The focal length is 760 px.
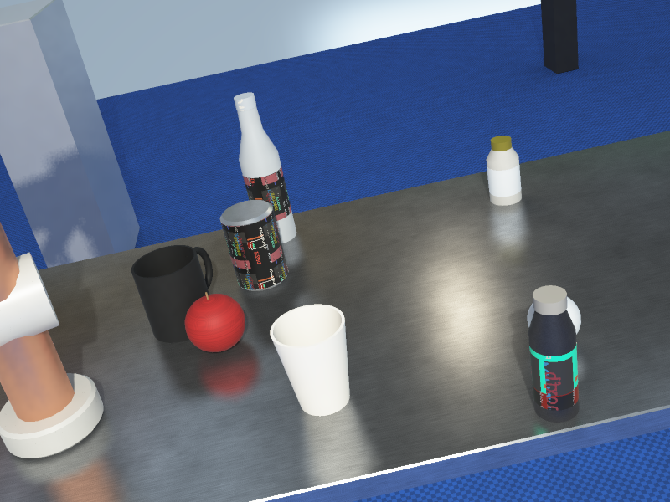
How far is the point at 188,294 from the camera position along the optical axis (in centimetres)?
96.7

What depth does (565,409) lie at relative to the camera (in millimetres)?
730

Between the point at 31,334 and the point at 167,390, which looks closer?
the point at 31,334

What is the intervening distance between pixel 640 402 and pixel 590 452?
0.963m

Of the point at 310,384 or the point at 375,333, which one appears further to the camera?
the point at 375,333

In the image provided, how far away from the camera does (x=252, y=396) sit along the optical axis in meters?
0.861

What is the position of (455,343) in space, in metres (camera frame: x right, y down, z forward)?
(0.138, 0.106, 0.878)

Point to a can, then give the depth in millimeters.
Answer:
[255, 244], 1028 millimeters

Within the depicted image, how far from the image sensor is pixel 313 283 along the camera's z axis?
1.058 metres

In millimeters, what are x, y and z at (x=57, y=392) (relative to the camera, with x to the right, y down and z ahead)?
(-304, 155, 836)

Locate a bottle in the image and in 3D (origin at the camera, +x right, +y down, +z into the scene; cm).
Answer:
(554, 356), at (20.1, 9.7, 70.0)

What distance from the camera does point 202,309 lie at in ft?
3.017

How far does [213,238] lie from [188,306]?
287mm

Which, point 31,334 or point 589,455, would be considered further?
point 589,455

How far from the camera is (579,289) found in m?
0.928

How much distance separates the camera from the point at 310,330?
2.720ft

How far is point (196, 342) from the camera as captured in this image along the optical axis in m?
0.924

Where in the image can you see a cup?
(317,361)

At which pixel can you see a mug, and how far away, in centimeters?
[171,289], 95.2 centimeters

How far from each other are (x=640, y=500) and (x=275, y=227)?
0.964 meters

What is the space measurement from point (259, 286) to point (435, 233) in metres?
0.271
